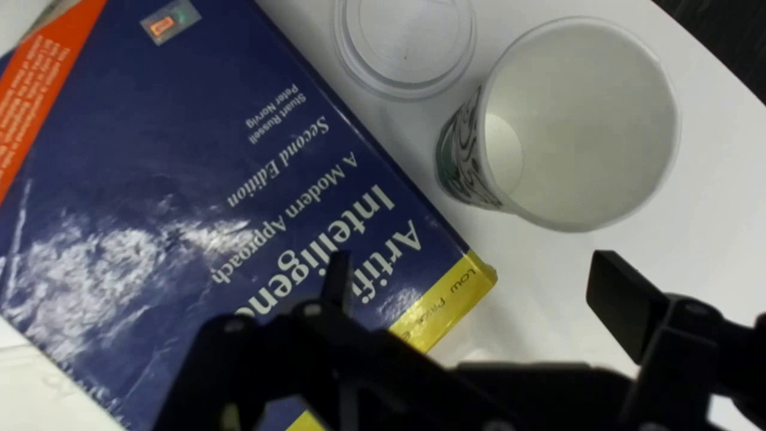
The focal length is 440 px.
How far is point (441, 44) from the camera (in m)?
0.27
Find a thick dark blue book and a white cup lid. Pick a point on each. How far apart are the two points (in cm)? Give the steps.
Thick dark blue book: at (198, 172), depth ≈ 20.2 cm
White cup lid: at (405, 39), depth ≈ 26.2 cm
Offset across the image ≈ 13.0 cm
Depth offset = 26.2 - 20.2 = 6.0 cm
Total distance = sqrt(offset across the image^2 + depth offset^2) = sqrt(13.0^2 + 6.0^2) = 14.3 cm
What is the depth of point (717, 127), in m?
0.32
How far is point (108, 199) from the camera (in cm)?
19.6
